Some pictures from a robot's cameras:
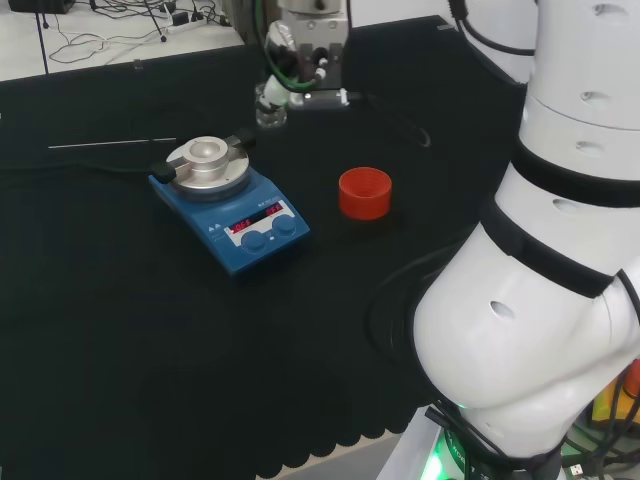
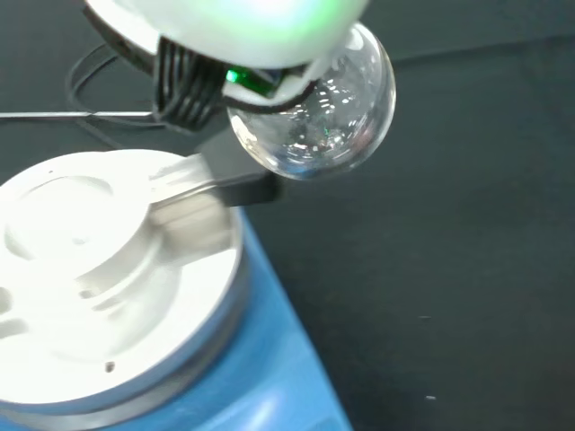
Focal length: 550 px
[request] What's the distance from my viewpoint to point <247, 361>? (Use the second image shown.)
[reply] 9.7 inches
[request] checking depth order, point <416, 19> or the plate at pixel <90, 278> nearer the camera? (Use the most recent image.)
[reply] the plate at pixel <90, 278>
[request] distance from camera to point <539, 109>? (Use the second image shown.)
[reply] 16.7 inches
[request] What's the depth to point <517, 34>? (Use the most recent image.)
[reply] 19.4 inches
